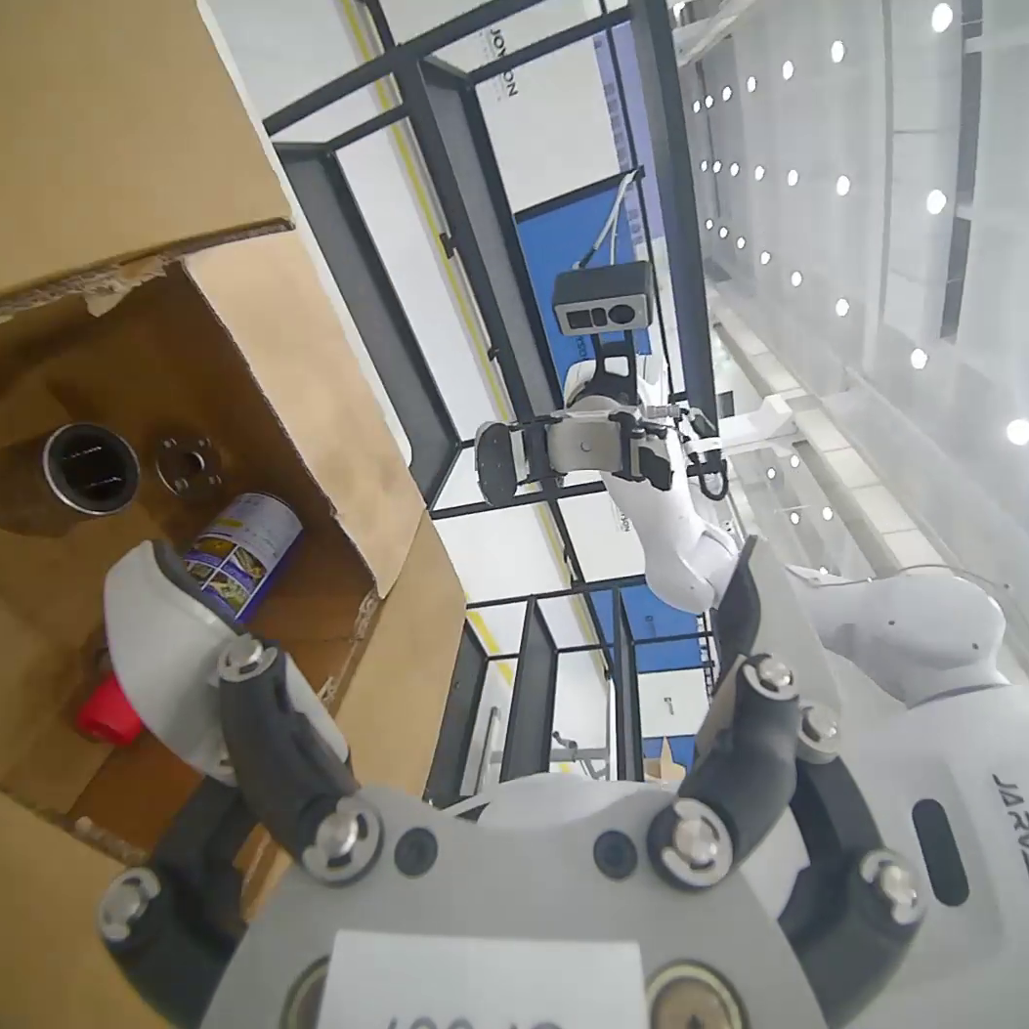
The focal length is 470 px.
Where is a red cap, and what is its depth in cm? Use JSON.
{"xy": [108, 714], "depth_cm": 24.5}
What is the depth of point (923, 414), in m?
4.703
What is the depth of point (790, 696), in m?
0.072
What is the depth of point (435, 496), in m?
1.222
